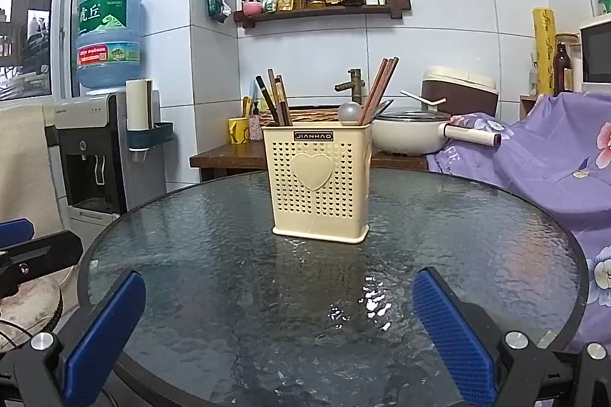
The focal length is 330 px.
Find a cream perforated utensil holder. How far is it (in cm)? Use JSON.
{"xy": [319, 164], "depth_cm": 42.7}
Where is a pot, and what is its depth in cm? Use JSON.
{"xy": [397, 133], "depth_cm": 94.5}
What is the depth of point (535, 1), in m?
1.00
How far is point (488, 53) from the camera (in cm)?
115.1
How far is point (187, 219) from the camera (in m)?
0.56
